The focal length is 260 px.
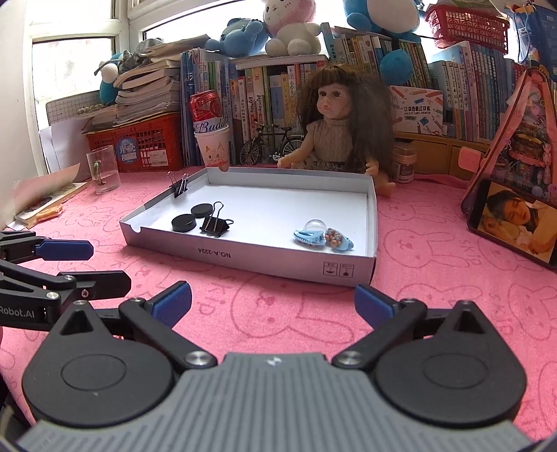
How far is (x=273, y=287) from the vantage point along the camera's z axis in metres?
0.23

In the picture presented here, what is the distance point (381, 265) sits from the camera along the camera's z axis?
0.25m

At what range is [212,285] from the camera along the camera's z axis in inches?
9.22

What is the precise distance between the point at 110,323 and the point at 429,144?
1.828 ft

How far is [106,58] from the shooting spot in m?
0.66

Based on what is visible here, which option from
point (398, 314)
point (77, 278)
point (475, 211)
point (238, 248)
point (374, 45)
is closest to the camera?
point (398, 314)

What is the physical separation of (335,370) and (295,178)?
0.39 meters

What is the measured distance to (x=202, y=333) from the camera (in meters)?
0.18

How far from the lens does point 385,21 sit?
406mm

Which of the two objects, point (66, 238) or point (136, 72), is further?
point (136, 72)

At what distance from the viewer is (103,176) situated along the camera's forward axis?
49.3cm

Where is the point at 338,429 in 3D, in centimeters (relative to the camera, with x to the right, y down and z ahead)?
(1.1, 3.7, 3.4)

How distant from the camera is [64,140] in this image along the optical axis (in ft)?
1.88

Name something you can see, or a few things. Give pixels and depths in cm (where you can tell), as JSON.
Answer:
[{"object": "smaller binder clip", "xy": [179, 186], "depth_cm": 39.4}, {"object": "clear dome", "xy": [315, 225]}, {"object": "shallow white cardboard tray", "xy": [244, 256], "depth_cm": 24.0}, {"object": "black binder clip", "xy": [215, 223], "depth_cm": 31.2}]

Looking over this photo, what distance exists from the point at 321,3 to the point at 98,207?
0.71 metres

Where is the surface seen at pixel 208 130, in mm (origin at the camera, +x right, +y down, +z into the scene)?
(-140, -190, 500)

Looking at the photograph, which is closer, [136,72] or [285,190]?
[285,190]

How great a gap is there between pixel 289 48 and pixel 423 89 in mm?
298
